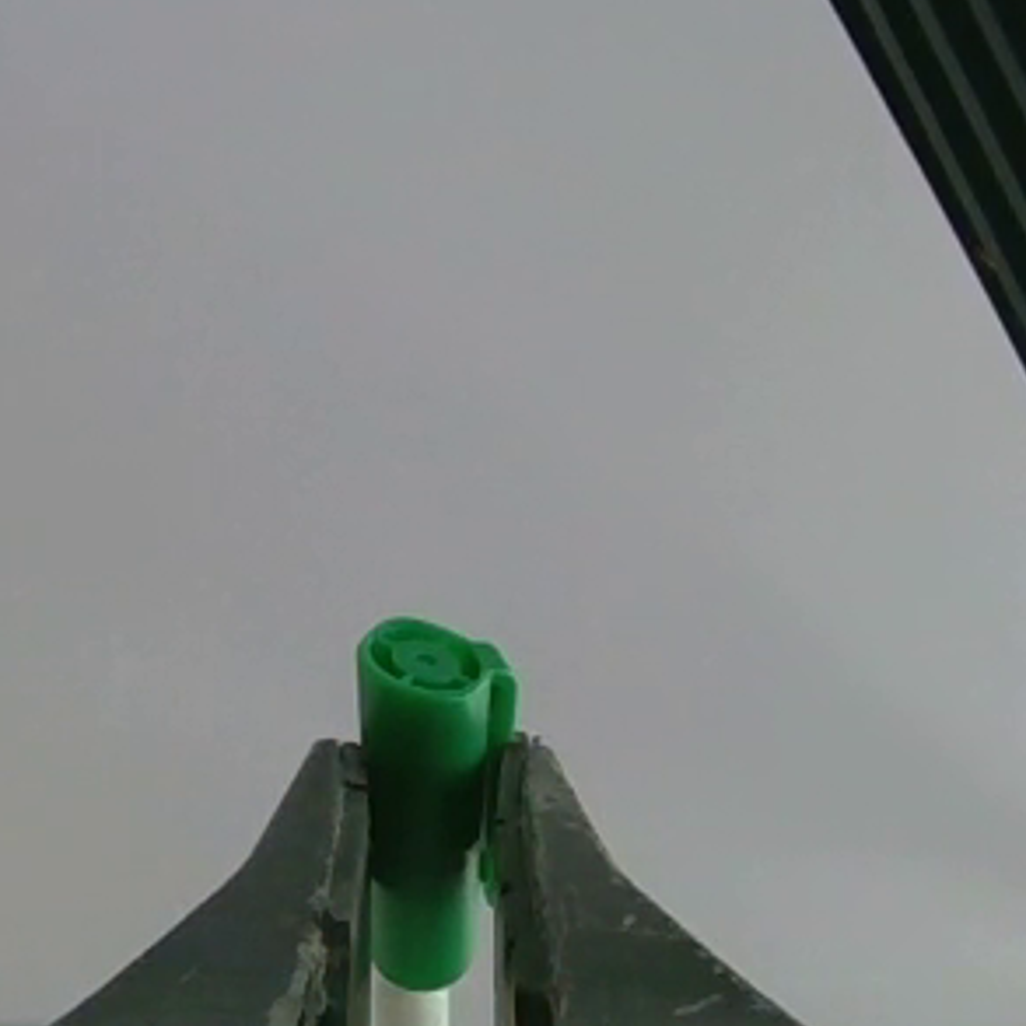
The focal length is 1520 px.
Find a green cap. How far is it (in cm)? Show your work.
Pixel: (435, 677)
Endpoints: (437, 628), (437, 985)
Apparent size = 985 − 628 = 357 px
Actual size ≈ 3.4 cm
Distance = focal length × actual size ÷ apparent size = 1520 × 3.4 ÷ 357 = 14.5 cm
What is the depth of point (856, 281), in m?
0.832
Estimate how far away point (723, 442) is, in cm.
82.3
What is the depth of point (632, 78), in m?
0.809
